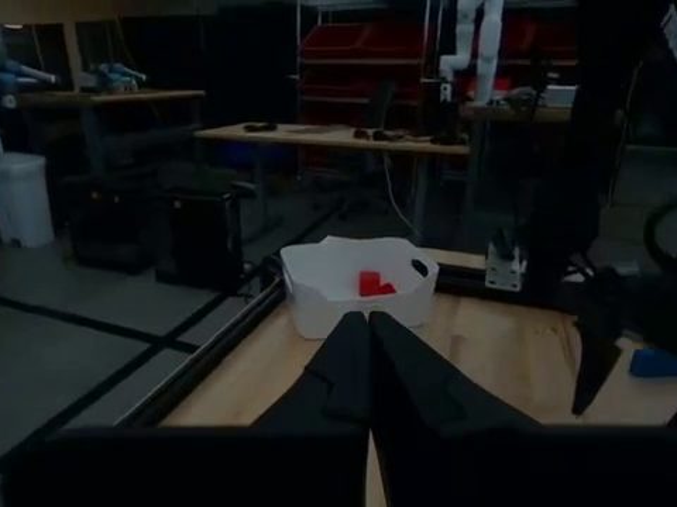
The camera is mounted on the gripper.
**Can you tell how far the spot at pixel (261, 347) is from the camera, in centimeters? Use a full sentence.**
Measured from the camera, the spot at pixel (261, 347) is 56.4 cm away.

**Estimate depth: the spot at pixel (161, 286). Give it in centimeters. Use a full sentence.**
The spot at pixel (161, 286) is at a depth of 258.6 cm.

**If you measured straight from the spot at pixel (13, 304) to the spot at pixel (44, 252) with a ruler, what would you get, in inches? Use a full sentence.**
The Euclidean distance from the spot at pixel (13, 304) to the spot at pixel (44, 252) measures 29.9 in.

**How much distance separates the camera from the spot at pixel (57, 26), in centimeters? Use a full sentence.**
Looking through the camera, the spot at pixel (57, 26) is about 394.4 cm away.

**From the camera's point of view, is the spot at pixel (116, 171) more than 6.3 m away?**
nope

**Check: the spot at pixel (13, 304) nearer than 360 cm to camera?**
yep

